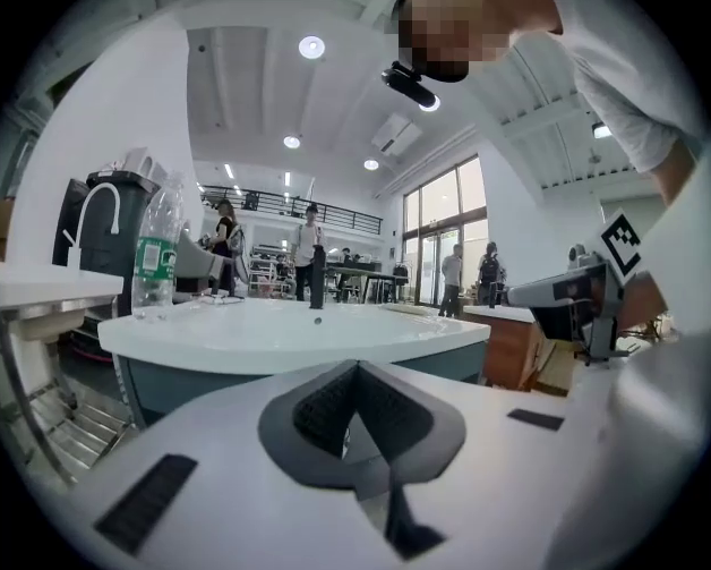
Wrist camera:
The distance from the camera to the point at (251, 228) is 492.3 centimeters.
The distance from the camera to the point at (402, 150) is 448.4 centimeters.
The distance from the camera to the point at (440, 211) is 478.8 centimeters.
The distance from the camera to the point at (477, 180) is 361.5 centimeters.
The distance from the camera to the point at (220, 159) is 423.2 centimeters.
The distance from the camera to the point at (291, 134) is 437.0 centimeters.
